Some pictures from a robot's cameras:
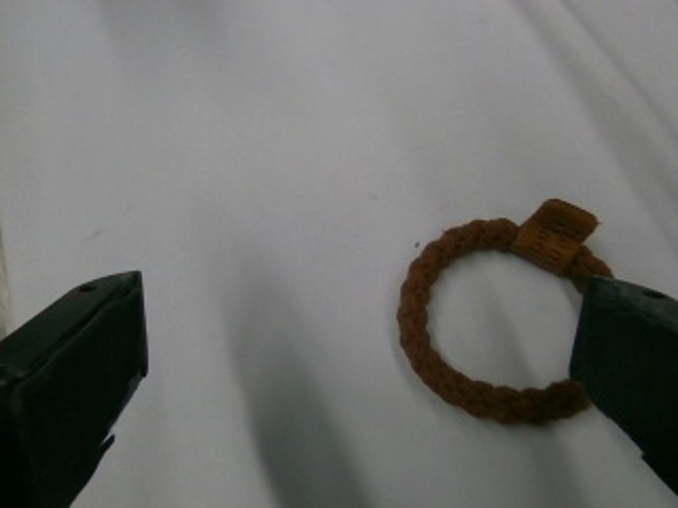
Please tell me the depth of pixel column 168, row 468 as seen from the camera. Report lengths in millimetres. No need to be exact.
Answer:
119 mm
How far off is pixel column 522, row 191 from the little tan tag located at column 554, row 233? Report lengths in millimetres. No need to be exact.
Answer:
19 mm
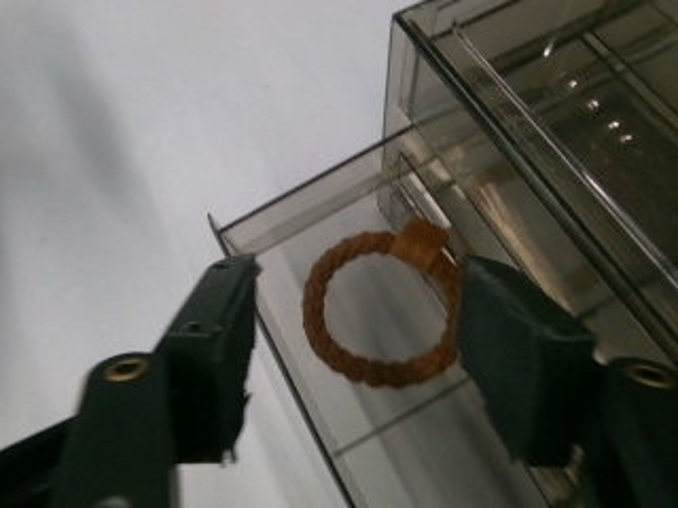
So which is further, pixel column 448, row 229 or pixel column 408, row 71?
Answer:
pixel column 448, row 229
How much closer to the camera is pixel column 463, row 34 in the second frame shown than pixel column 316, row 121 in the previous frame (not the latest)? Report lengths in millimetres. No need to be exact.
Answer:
36 mm
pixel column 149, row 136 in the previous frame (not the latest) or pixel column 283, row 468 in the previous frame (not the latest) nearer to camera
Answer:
pixel column 283, row 468 in the previous frame (not the latest)
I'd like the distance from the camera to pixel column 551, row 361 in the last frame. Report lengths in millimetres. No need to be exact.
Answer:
70 mm
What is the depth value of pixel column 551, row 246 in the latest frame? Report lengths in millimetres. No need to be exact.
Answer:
105 mm
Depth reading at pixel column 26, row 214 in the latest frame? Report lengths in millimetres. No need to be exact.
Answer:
220 mm
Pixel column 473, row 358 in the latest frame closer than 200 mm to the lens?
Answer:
yes
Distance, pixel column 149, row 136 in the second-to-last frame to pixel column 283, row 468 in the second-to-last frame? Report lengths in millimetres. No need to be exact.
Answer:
113 mm
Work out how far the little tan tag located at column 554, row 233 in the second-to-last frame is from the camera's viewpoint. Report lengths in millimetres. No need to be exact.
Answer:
119 mm
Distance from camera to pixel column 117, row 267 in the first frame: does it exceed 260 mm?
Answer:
no
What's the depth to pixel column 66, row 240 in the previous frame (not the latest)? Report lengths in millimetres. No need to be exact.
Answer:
143 mm
